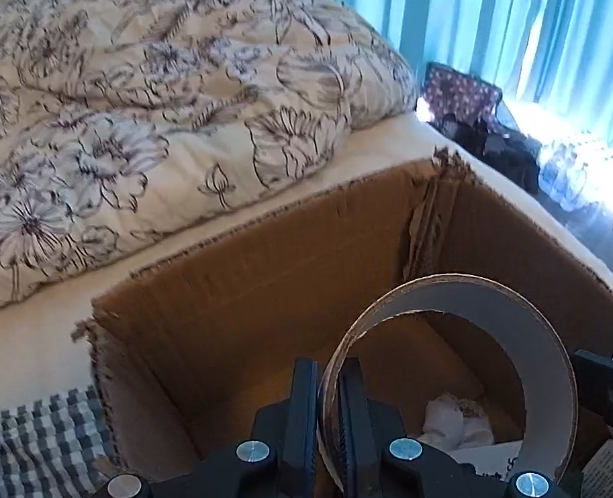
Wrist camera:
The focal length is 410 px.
**From the camera, how far is the point at [397, 1] (inches)? Round it. Digits only.**
51

**How far into the scene is the point at [356, 154], counting from the camera (inches)? Round it. Digits only.**
19

**farther from camera: the point at [424, 34] or the point at [254, 274]?**
point at [424, 34]

